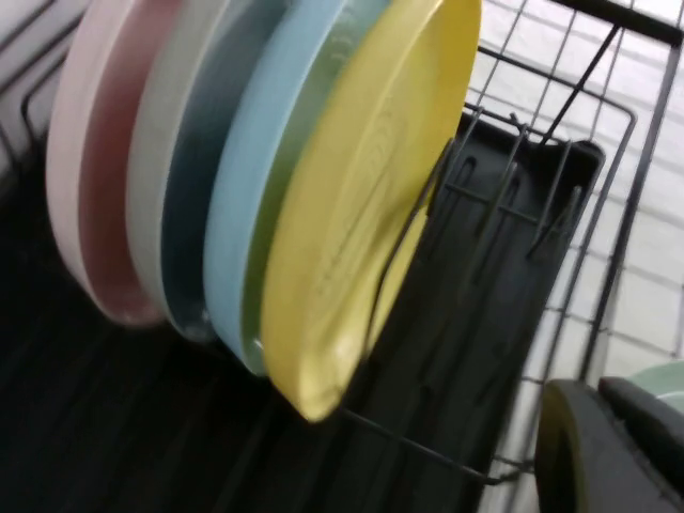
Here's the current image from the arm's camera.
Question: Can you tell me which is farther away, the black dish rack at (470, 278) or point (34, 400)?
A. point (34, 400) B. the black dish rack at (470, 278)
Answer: B. the black dish rack at (470, 278)

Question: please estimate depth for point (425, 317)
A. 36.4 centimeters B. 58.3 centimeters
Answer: A. 36.4 centimeters

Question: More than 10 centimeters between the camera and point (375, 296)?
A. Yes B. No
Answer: A. Yes

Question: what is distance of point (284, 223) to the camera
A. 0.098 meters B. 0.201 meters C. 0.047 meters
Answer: B. 0.201 meters

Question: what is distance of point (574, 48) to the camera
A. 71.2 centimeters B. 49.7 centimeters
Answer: B. 49.7 centimeters

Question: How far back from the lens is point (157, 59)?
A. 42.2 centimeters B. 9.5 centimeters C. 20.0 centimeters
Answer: C. 20.0 centimeters

